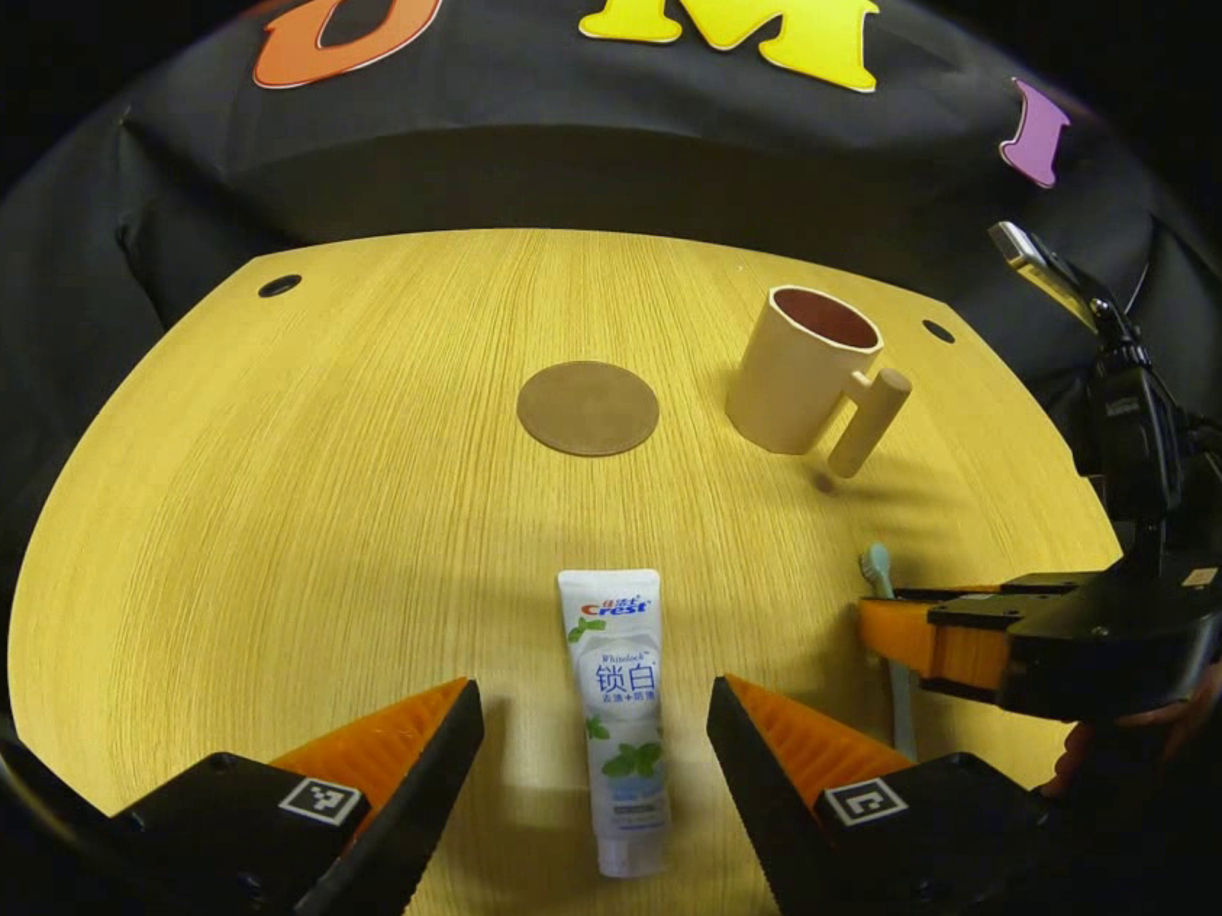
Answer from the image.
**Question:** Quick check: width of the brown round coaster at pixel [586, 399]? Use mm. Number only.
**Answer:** 83

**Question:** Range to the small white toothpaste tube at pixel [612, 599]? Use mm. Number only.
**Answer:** 181

